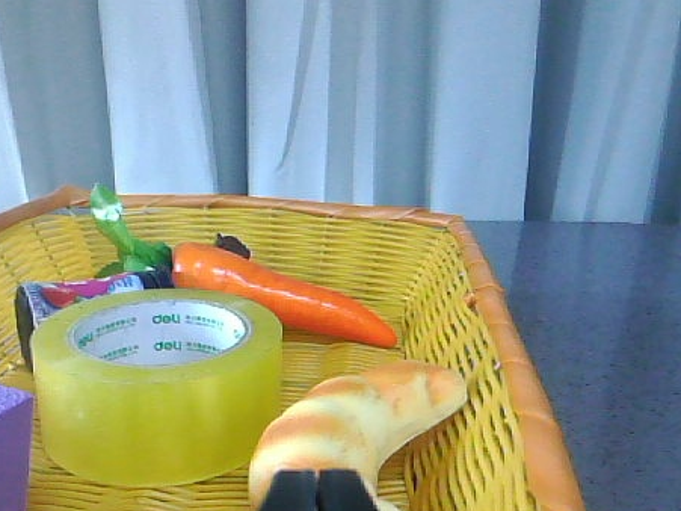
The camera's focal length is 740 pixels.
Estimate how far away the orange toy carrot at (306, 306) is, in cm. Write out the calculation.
Real size ≈ 13.9 cm
Opposite edges: (173, 257), (396, 339)
Size in the image = √((396 - 173)² + (339 - 257)²) = 238 px
Depth = focal length · real size / size in the image = 740 · 13.9 / 238 = 43.2 cm
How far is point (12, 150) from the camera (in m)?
0.715
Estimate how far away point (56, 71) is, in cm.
72.1
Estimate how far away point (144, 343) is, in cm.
37.5
